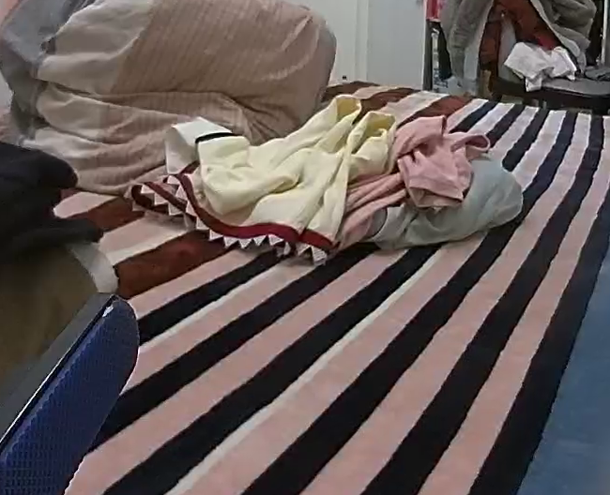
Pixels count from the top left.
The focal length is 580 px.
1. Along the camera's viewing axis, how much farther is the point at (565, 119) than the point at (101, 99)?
16 in
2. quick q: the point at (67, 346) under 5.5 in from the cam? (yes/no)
Yes
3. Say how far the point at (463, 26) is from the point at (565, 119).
37 in
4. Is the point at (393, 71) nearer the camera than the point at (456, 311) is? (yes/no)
No
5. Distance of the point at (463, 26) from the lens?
79 in
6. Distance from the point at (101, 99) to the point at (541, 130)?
35 in
